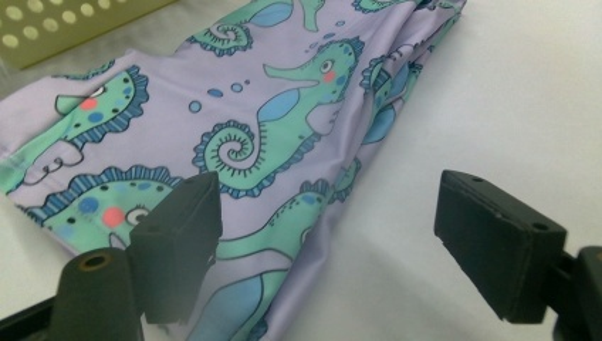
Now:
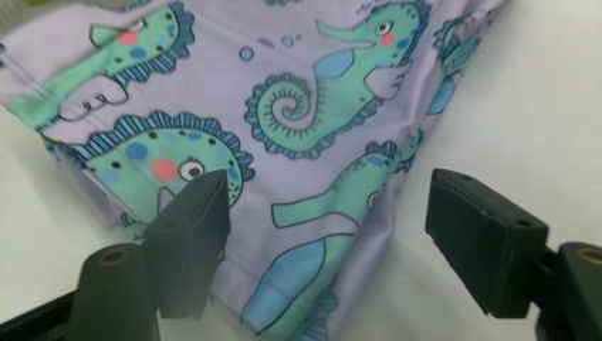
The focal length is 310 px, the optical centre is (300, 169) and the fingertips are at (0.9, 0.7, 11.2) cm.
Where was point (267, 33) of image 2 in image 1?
[217, 83]
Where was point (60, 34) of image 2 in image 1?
[29, 107]
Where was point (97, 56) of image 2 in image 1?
[60, 123]
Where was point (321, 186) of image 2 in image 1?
[260, 222]
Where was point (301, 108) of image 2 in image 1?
[246, 150]
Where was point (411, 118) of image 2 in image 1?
[341, 156]
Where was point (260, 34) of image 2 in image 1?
[210, 86]
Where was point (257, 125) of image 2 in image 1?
[204, 168]
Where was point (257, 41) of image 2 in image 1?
[206, 93]
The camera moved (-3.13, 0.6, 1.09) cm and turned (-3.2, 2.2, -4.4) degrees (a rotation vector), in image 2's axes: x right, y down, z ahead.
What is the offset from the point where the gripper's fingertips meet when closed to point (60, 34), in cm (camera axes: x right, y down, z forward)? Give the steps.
In image 1: (29, 107)
Lens distortion: small
With the camera's turn undone = (29, 107) rotated by (3.2, -2.2, 4.4) degrees = (10, 64)
Parallax in x = 10 - 60 = -50 px
Pixels from centre = 10 - 300 = -290 px
Depth = (focal length * move right - pixels from centre * move ahead) / parallax = (310 * (-3.13) - (-290) * 1.09) / (-50) = (-970.3 - (-316.1)) / (-50) = -654.2 / (-50) = 13.1 cm
Right of the camera: about -10.3 cm
Down from the camera: about -5.8 cm
Offset = (right, down, depth) - fingertips = (-10.3, -5.8, 13.1) - (0.9, 0.7, 11.2) = (-11.2, -6.5, 1.9) cm
Is that point where the fingertips would close? no
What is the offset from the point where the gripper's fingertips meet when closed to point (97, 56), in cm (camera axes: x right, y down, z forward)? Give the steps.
In image 1: (60, 123)
Lens distortion: small
With the camera's turn undone = (60, 123) rotated by (3.2, -2.2, 4.4) degrees = (43, 84)
Parallax in x = 43 - 97 = -54 px
Pixels from centre = 43 - 300 = -257 px
Depth = (focal length * move right - pixels from centre * move ahead) / parallax = (310 * (-3.13) - (-257) * 1.09) / (-54) = (-970.3 - (-280.13)) / (-54) = -690.17 / (-54) = 12.8 cm
Right of the camera: about -8.5 cm
Down from the camera: about -4.8 cm
Offset = (right, down, depth) - fingertips = (-8.5, -4.8, 12.8) - (0.9, 0.7, 11.2) = (-9.4, -5.5, 1.6) cm
Is that point where the fingertips would close? no
